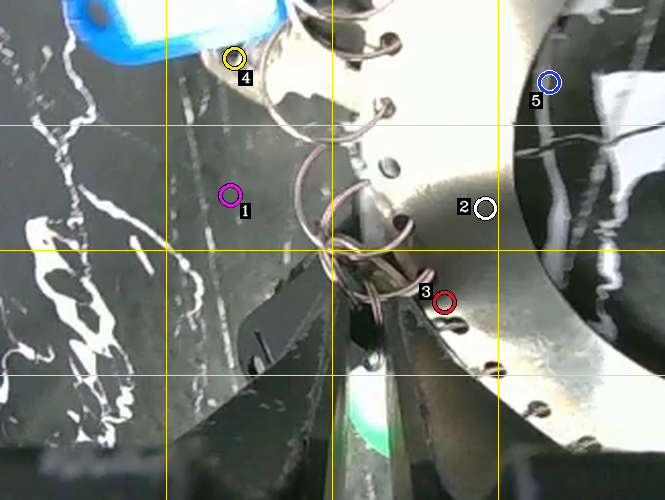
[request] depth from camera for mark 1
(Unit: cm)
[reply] about 17.1 centimetres
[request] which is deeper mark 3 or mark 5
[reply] mark 3
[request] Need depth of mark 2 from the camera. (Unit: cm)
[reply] about 13.6 centimetres
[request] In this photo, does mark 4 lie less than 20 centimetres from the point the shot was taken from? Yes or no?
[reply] yes
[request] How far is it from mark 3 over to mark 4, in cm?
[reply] about 6.0 centimetres
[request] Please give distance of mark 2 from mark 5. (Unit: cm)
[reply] about 2.5 centimetres
